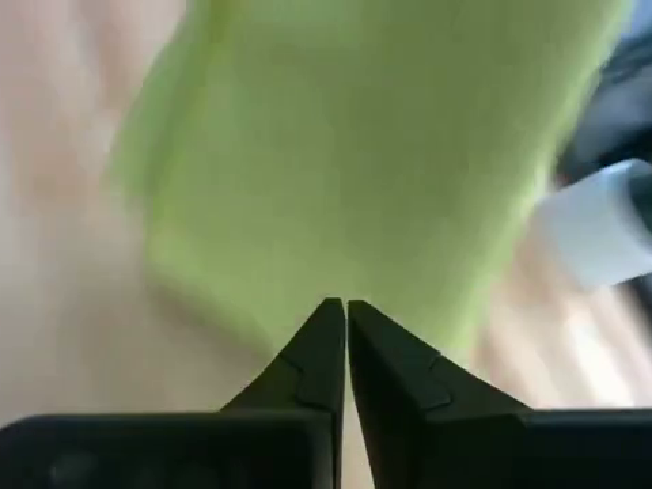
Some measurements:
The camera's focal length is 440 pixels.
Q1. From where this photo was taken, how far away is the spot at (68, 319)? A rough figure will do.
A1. Around 20 centimeters

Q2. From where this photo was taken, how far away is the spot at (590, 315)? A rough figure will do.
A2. Around 42 centimeters

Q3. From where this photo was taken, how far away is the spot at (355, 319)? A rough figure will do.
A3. Around 9 centimeters

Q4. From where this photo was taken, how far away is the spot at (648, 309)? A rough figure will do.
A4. Around 46 centimeters

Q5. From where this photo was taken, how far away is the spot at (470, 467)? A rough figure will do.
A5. Around 5 centimeters

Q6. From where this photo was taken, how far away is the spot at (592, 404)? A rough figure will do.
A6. Around 37 centimeters

